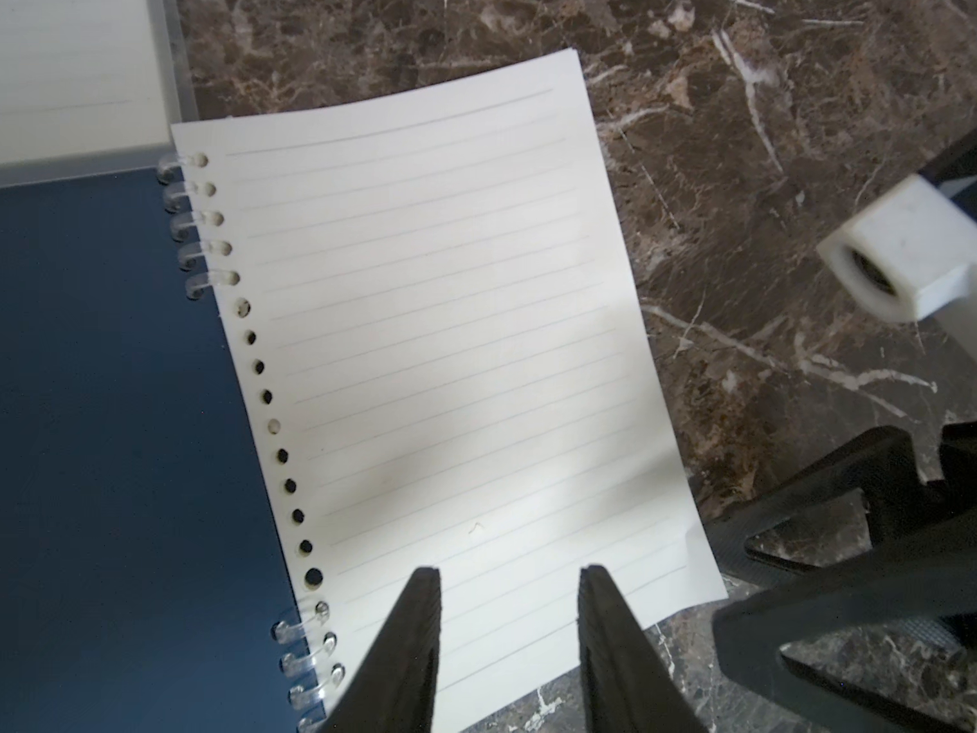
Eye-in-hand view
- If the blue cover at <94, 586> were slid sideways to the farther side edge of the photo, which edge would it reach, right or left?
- right
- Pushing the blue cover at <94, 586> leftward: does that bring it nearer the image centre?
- no
